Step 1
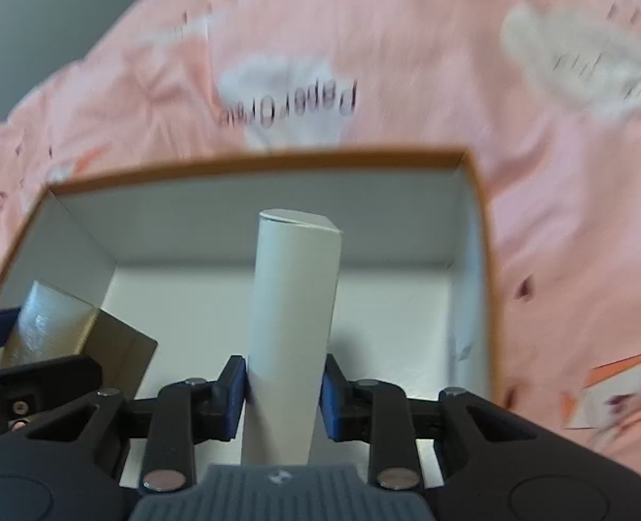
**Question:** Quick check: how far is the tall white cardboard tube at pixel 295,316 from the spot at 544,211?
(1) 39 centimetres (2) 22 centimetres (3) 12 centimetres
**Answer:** 2

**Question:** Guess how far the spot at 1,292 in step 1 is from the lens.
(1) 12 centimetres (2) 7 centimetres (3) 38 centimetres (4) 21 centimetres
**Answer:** 4

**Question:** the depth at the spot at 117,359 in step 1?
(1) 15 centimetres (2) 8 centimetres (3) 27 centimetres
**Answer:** 1

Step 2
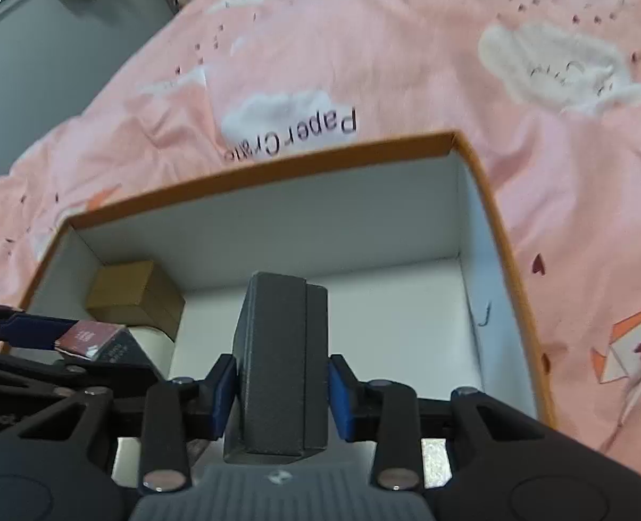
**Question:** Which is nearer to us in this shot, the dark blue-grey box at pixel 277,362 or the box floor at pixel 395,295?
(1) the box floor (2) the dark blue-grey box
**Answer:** 2

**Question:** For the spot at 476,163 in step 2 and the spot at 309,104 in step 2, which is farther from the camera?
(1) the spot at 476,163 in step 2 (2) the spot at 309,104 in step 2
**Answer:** 2

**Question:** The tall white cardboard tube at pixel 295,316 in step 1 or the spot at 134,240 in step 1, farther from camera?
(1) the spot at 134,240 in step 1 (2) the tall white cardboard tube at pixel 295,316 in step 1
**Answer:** 1

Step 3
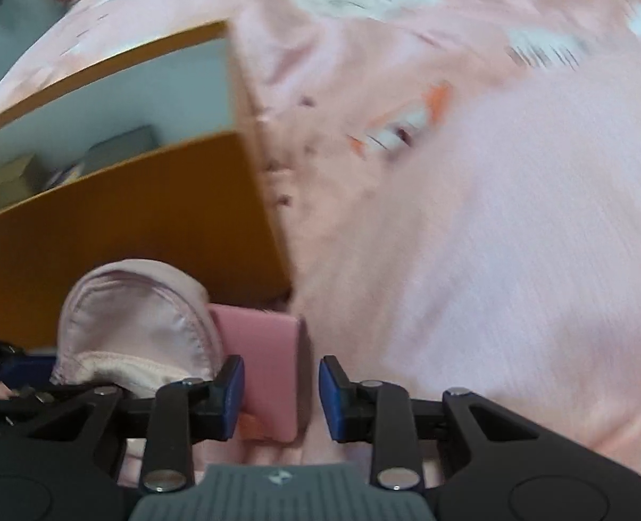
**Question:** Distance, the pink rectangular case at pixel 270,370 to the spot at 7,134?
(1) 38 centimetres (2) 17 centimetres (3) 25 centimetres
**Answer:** 1

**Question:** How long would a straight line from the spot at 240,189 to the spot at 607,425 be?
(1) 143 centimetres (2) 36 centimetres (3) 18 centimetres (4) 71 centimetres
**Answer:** 3

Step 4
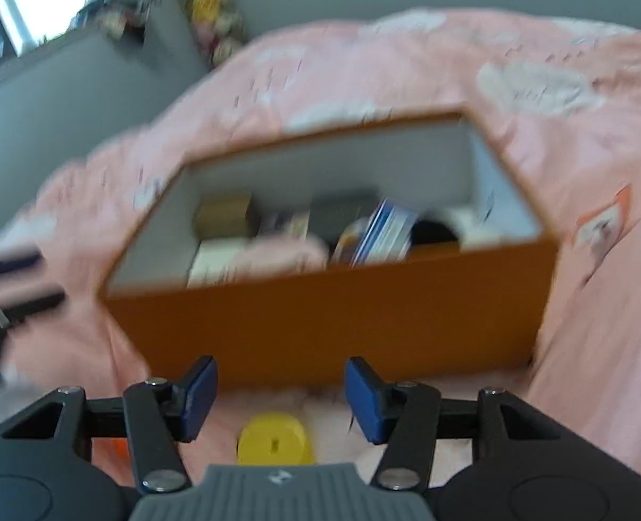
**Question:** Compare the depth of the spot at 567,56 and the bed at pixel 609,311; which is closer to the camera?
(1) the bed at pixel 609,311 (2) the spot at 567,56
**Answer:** 1

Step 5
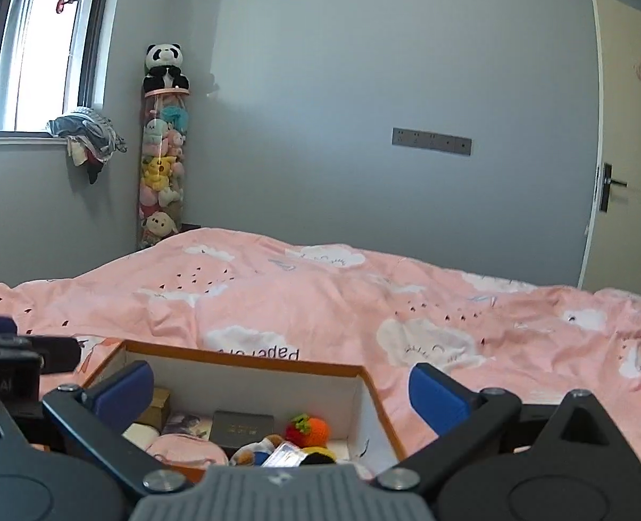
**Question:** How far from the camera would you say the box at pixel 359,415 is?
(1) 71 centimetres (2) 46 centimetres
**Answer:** 2

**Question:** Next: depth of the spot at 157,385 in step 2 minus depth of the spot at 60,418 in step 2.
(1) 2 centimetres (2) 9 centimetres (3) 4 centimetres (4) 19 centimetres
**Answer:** 1

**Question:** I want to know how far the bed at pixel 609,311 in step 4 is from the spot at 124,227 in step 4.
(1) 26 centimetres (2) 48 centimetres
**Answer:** 2

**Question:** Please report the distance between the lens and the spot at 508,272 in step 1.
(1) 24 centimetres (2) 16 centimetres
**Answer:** 1

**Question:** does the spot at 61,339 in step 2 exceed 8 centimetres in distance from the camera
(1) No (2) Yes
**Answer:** 2

